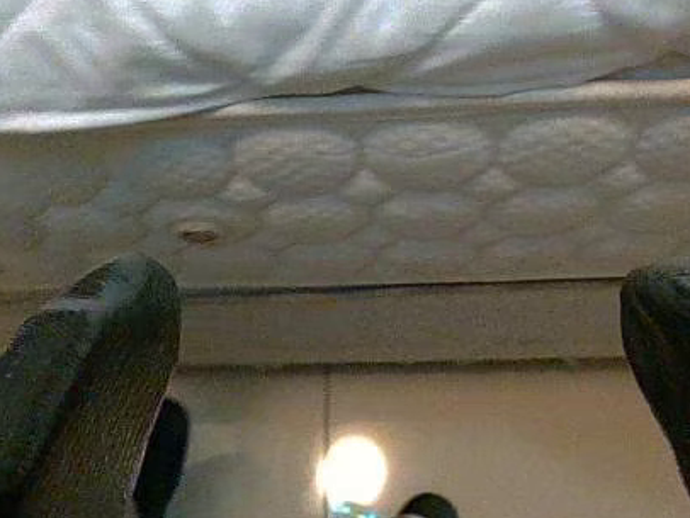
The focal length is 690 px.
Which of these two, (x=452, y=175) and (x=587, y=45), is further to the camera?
(x=452, y=175)

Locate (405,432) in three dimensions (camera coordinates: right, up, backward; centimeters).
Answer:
(6.2, -17.9, -72.0)

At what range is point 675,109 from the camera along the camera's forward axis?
327 mm

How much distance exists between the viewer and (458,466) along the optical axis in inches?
27.73

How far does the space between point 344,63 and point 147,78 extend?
87mm

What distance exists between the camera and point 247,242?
44.2 centimetres

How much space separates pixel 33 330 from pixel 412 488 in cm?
67.8

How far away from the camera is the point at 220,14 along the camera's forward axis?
10.97 inches

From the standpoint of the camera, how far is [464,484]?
2.286 ft

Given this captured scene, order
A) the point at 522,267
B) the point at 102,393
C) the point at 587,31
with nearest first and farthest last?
the point at 102,393 < the point at 587,31 < the point at 522,267

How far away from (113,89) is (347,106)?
106 mm

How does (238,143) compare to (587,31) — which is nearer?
(587,31)

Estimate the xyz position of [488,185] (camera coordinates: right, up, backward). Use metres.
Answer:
(0.080, 0.041, -0.382)

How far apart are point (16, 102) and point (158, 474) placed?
0.449 meters

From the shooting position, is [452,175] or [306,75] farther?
[452,175]

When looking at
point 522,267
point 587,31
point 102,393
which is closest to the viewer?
point 102,393

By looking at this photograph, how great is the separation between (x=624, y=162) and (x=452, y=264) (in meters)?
0.149

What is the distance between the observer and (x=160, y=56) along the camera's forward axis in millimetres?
290

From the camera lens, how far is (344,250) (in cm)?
45.7

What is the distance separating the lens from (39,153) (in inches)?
13.68

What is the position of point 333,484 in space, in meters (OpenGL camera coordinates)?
(-0.011, -0.229, -0.712)

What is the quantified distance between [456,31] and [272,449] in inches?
21.59

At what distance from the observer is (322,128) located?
33.7cm
